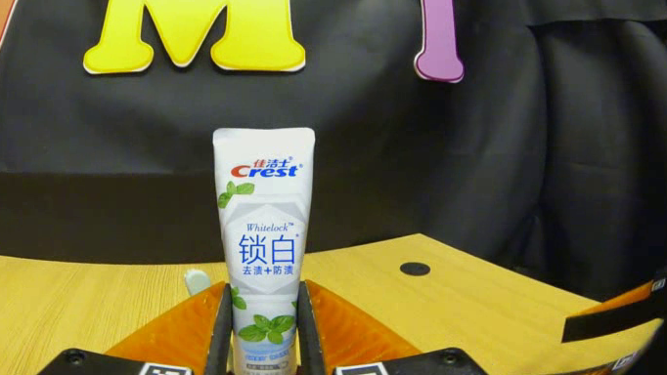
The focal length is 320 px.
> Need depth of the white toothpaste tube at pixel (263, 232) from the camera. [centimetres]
Close to 11.5 cm.
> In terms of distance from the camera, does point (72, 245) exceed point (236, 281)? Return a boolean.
True
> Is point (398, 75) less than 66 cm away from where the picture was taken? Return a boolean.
True
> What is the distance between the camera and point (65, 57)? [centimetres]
Point (65, 57) sits about 28.9 cm away.
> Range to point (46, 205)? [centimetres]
Around 30.9 cm.
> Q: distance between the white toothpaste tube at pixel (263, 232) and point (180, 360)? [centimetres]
That's roughly 6.2 cm.
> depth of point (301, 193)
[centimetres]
Depth: 11.5 cm.
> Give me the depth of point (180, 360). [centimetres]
7.5 cm from the camera.
